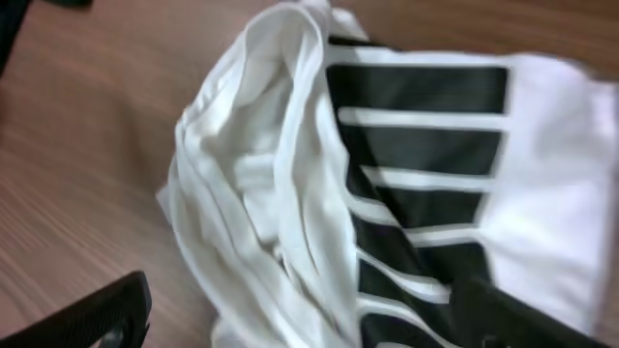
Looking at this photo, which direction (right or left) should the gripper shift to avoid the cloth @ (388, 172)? left
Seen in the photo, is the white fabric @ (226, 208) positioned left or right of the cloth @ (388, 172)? left
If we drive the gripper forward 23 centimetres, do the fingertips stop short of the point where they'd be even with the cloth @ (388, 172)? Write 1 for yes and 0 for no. 0
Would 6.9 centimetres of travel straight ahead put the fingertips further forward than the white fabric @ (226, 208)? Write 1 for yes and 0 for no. 0
